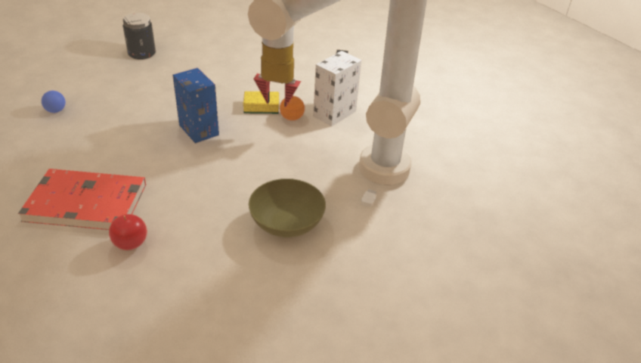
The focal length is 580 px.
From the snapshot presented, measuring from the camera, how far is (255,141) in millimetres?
1449

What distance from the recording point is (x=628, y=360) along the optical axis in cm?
101.9

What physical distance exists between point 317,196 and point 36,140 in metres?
0.709

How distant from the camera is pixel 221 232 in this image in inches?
47.44

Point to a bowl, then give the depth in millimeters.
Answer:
[286, 207], 1264 millimeters

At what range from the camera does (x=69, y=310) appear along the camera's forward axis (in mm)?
1040

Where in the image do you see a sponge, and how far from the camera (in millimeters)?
(258, 103), 1520 millimeters

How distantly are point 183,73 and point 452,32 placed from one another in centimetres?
98.9

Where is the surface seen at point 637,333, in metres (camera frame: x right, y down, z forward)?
(0.577, 0.276, 1.064)

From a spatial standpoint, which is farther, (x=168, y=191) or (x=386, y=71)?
(x=168, y=191)

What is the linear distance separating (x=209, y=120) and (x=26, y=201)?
438mm

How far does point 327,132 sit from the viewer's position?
149.2 cm

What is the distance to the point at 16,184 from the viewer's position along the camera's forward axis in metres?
1.284

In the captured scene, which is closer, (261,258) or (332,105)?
(261,258)

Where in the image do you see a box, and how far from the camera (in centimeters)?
[196,104], 136.4 centimeters

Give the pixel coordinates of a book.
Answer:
(82, 199)

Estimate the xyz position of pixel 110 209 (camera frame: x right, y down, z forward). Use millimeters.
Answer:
(-433, 57, 1208)

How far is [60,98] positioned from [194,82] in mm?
376

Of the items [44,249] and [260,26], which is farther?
[260,26]

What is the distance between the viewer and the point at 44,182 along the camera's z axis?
1.259 m

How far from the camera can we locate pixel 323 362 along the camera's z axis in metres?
0.986
